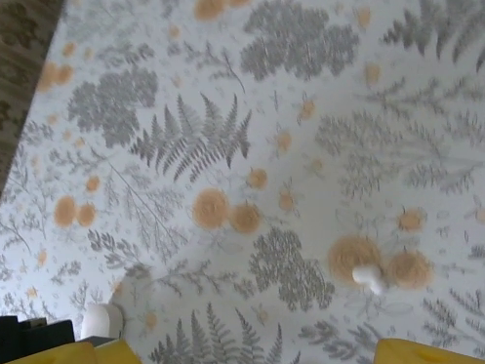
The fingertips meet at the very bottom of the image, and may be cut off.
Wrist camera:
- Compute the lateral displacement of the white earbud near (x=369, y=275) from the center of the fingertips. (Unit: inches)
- 4.1 in to the right
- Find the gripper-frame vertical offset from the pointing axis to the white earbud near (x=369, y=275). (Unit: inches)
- 3.7 in down
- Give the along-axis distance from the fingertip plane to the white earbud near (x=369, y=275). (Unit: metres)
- 0.174 m
